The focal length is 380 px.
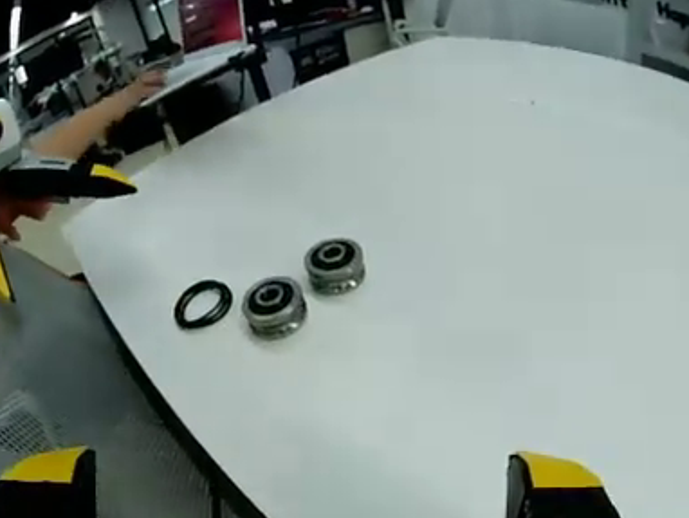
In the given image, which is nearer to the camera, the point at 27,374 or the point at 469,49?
the point at 27,374

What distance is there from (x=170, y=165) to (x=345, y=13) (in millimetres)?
2337

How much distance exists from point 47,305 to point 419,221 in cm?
32.0

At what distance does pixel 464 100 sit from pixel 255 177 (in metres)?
0.337

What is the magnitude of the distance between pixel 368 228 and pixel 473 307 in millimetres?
117

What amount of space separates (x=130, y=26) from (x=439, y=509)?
6202 mm

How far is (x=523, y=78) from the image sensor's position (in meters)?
0.591

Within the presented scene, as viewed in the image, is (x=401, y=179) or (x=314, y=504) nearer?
(x=314, y=504)

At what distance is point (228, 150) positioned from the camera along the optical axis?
0.526 m

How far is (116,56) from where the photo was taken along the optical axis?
341.7cm

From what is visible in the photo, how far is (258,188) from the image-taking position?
409 mm

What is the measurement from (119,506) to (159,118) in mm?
3767

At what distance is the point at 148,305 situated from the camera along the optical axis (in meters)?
0.288

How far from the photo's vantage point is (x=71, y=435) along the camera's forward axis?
15.0cm

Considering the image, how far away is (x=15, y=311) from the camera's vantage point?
0.201 meters

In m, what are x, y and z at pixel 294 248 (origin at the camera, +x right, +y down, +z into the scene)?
(-0.041, -0.009, 0.311)

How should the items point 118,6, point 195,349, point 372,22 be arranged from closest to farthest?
point 195,349, point 372,22, point 118,6

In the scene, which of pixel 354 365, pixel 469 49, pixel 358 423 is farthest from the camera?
pixel 469 49

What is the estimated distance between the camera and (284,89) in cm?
207.9

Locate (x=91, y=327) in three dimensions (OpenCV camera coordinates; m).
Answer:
(-0.217, 0.059, 0.273)

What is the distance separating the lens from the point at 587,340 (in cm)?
19.3

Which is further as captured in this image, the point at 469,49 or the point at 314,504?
the point at 469,49

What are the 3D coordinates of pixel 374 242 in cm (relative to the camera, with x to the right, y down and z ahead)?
(2.3, -1.3, 29.8)
